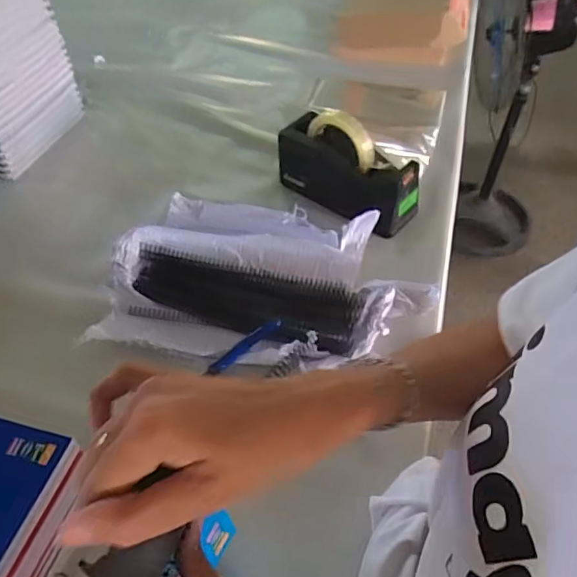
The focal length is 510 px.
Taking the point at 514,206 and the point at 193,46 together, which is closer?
the point at 193,46

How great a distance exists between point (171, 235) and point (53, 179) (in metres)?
0.26

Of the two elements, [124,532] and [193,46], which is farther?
[193,46]

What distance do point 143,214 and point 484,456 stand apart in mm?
649

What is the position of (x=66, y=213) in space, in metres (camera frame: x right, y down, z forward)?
(-0.332, -0.112, 0.782)

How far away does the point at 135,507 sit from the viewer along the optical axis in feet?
0.71

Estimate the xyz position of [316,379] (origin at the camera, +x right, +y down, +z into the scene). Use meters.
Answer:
(0.015, 0.047, 0.267)

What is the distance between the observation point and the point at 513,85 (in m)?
1.30

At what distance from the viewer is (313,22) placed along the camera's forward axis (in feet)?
3.52

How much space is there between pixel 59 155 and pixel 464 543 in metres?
0.79

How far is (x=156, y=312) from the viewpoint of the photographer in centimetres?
61.8

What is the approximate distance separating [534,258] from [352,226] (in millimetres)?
1156

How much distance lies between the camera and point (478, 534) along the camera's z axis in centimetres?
24.7

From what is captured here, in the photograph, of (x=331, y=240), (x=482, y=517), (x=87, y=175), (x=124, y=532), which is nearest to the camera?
(x=124, y=532)

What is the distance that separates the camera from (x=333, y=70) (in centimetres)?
98.2

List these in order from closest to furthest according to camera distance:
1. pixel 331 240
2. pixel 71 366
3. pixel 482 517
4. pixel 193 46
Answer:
pixel 482 517, pixel 71 366, pixel 331 240, pixel 193 46

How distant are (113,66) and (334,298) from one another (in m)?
0.67

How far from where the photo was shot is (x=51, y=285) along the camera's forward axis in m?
0.65

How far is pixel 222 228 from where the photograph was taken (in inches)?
27.23

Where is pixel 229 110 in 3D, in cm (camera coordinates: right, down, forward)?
(-9.7, -29.6, 86.8)

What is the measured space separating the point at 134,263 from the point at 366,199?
315 mm

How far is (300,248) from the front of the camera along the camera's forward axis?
26.27 inches

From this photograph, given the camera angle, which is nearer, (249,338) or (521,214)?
(249,338)
